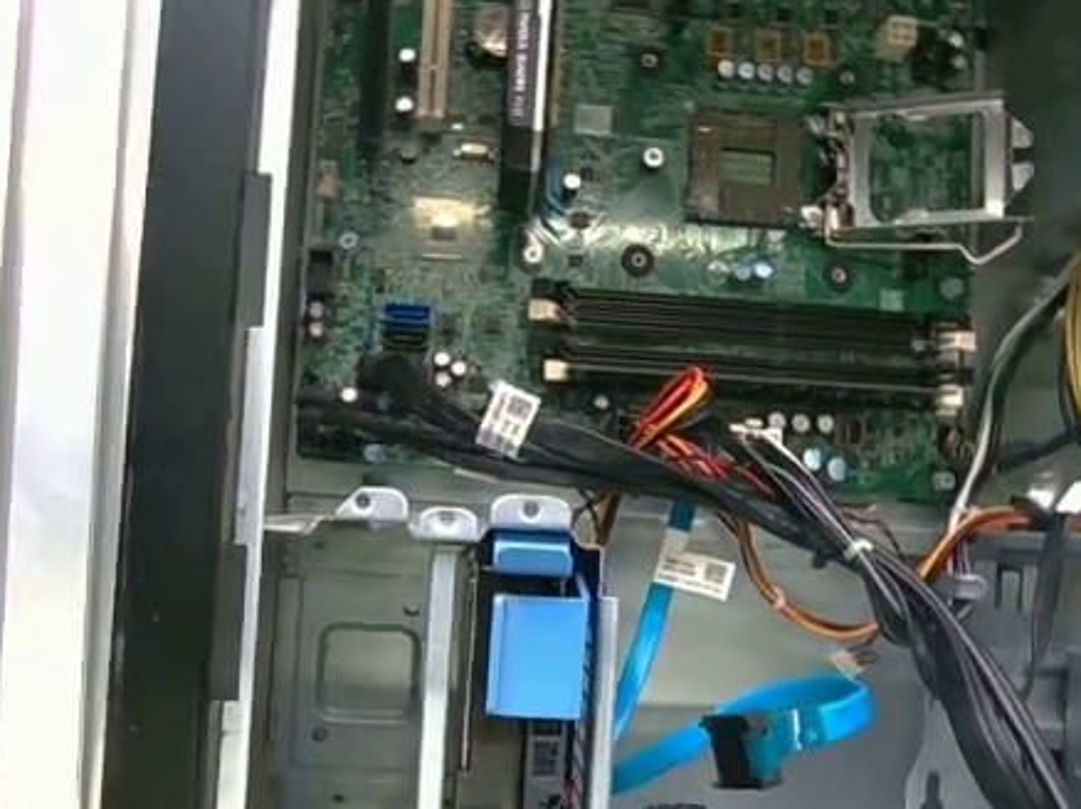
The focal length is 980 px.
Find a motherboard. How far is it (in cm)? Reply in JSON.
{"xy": [588, 173], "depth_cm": 35.8}
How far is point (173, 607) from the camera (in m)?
0.192
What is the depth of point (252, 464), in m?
0.200
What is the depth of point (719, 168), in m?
0.359
